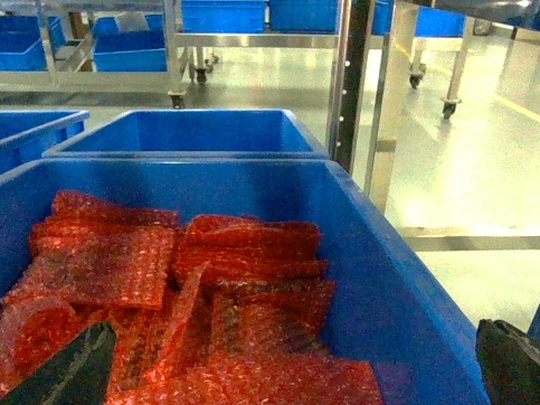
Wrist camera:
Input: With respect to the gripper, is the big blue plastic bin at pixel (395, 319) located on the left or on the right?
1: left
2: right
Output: 2: right
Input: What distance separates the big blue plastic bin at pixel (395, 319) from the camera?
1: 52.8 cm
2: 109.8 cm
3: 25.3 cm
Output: 3: 25.3 cm
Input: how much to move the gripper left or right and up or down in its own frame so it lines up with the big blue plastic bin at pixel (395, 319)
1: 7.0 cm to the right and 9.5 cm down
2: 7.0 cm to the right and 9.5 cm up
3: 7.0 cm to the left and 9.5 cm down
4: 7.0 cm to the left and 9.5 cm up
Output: 1: 7.0 cm to the right and 9.5 cm down
